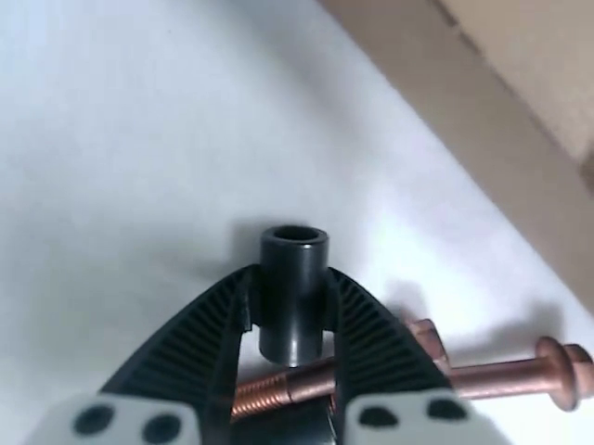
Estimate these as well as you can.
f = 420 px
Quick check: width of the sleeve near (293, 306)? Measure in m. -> I'd say 0.020 m.
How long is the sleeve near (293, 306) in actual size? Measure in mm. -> close to 43 mm
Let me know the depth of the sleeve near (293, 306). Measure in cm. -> The sleeve near (293, 306) sits about 12.2 cm away.
